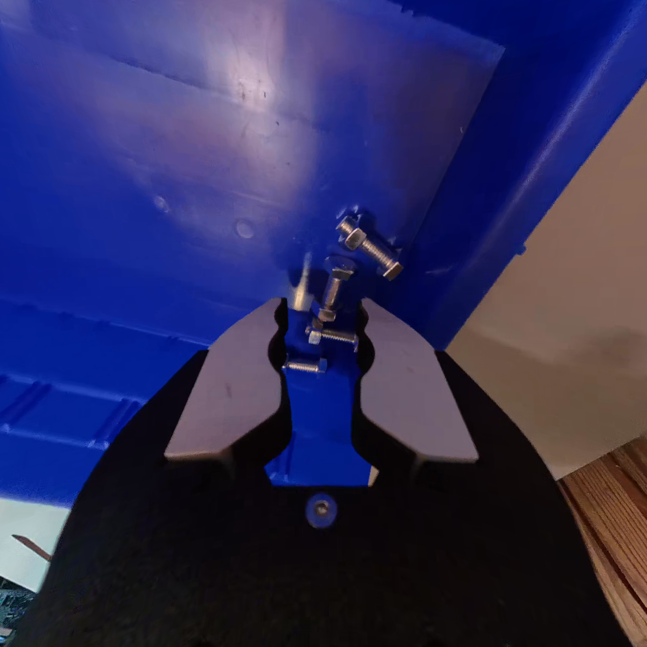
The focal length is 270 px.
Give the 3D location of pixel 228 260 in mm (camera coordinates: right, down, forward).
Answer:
(-54, -36, 155)

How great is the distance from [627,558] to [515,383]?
54.8cm

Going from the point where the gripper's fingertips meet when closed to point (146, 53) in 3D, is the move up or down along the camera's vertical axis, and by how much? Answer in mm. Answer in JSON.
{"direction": "up", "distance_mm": 94}

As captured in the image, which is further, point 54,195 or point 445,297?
point 54,195

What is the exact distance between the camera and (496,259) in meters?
0.096

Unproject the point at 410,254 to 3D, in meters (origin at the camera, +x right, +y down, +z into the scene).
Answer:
(0.046, -0.036, 0.143)

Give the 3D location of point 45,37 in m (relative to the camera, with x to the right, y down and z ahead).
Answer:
(-0.105, -0.108, 0.103)

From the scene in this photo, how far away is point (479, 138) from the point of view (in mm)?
103

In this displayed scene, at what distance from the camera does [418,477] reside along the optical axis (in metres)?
0.064

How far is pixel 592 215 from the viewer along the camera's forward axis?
0.430 feet

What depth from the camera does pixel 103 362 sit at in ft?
0.551

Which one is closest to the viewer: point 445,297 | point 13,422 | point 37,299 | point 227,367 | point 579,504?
point 227,367

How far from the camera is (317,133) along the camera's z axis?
0.117 m

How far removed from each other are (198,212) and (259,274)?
44 millimetres

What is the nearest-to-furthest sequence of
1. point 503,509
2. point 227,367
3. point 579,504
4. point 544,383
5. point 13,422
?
point 503,509
point 227,367
point 13,422
point 544,383
point 579,504

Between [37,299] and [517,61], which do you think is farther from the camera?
[37,299]

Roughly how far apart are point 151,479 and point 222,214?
0.122m

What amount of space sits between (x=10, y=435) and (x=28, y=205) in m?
0.117

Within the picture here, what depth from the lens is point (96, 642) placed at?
0.118 ft

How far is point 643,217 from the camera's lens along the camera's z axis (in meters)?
0.130

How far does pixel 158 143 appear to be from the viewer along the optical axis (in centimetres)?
12.2

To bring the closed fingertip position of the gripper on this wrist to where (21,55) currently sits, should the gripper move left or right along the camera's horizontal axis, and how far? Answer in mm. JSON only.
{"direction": "left", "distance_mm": 118}

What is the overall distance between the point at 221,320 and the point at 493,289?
16.9 centimetres

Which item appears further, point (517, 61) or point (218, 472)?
point (517, 61)

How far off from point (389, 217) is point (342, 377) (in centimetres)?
11.4

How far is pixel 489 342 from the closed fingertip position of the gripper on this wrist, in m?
0.120

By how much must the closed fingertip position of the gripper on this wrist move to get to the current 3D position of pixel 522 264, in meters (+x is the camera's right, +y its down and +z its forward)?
(0.109, -0.022, 0.005)
